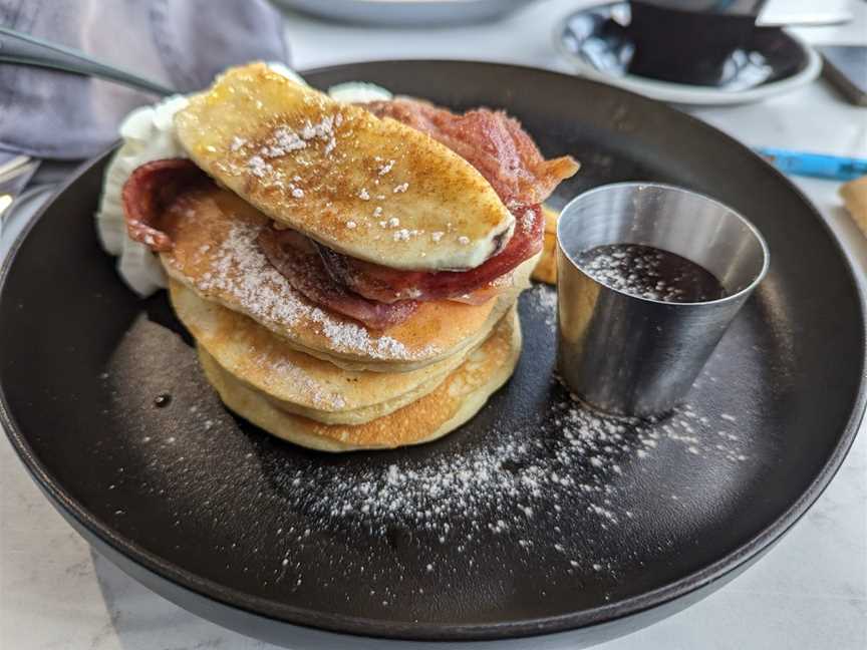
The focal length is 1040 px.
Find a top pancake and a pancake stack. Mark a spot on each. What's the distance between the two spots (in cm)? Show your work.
Top pancake: pixel (289, 313), depth ≈ 31.7 cm
Pancake stack: pixel (343, 257), depth ≈ 31.5 cm
Offset in the image plane ≈ 2.4 cm
Depth offset = 31.7 - 31.5 = 0.2 cm
Distance = sqrt(offset in the image plane^2 + depth offset^2) = sqrt(2.4^2 + 0.2^2) = 2.4 cm
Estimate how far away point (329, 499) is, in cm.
31.2
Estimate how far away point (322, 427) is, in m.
0.324
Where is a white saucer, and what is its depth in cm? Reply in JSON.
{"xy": [683, 88], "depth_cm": 48.8}
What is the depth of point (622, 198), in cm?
35.4
